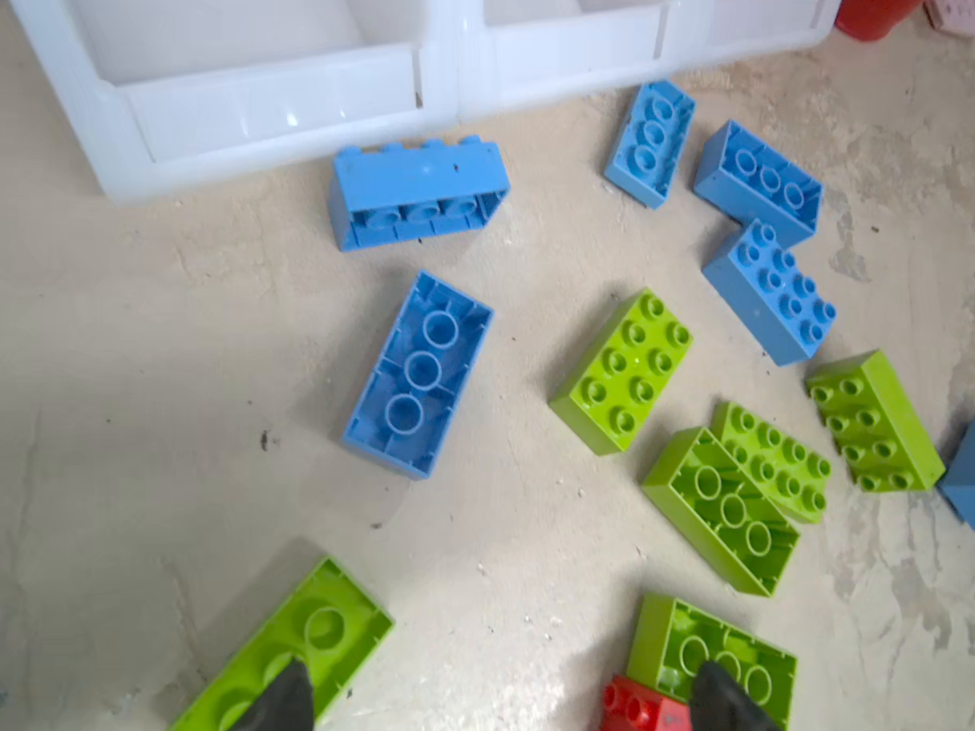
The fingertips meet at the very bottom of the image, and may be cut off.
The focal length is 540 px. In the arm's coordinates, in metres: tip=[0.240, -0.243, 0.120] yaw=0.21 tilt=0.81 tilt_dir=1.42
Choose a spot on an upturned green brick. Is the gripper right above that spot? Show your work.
Upturned green brick: pixel (328, 638)
Going straight down, the gripper lands at: (397, 619)
Error right in the image ≈ -0.021 m
Error up in the image ≈ -0.005 m
Image right, in the arm's axes = (cos(yaw), sin(yaw)) = (cos(0.21), sin(0.21)) = (0.978, 0.208)
Image up, in the arm's axes = (-sin(yaw), cos(yaw)) = (-0.208, 0.978)
Move = error right · image right + error up · image up = -0.021 · (0.978, 0.208) + (-0.005) · (-0.208, 0.978) = (-0.019, -0.009) m
New position = tip + move = (0.240, -0.243) + (-0.019, -0.009) = (0.221, -0.252) m
Distance to move = √((-0.019)² + (-0.009)²) = 0.021 m
Lined up (within 0.02 m)? 0.021 ≥ 0.02, so no
